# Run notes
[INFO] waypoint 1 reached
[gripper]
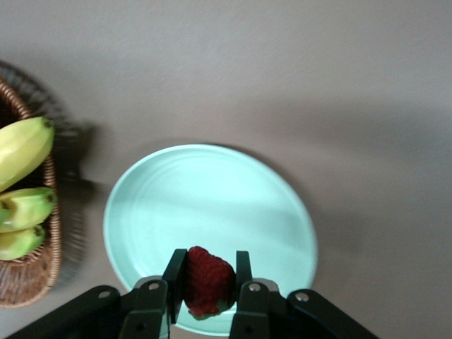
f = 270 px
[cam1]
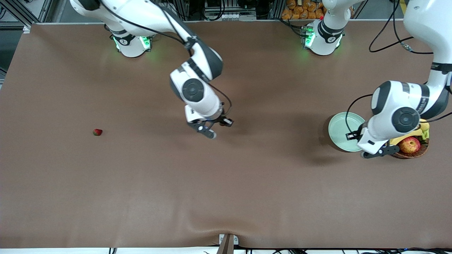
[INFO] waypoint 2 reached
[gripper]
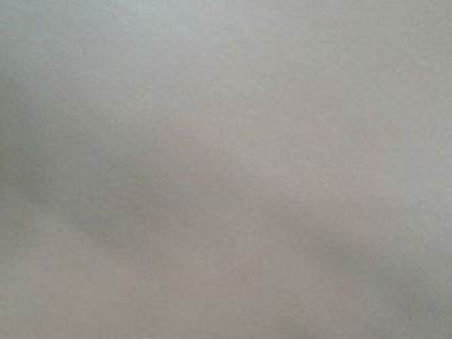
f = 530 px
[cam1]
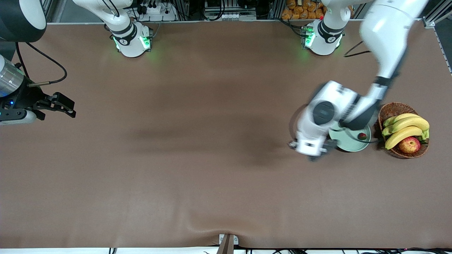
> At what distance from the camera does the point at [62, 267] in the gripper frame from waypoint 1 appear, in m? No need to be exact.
0.33m
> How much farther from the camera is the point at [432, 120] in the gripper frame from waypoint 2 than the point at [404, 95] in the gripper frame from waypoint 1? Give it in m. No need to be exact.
0.04m
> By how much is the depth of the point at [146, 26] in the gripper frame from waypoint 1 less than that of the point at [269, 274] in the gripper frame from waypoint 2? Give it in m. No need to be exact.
0.04m
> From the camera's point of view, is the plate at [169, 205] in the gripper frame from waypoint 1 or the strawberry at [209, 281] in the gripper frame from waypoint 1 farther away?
the plate
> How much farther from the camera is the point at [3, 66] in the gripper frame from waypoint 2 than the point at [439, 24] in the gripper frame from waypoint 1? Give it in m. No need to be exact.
0.09m
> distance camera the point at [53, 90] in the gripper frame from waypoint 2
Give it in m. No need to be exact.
0.28m
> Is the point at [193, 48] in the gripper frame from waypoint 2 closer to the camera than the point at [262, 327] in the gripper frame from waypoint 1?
no
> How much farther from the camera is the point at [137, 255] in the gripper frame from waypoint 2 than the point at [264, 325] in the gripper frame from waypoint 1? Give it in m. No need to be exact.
0.19m
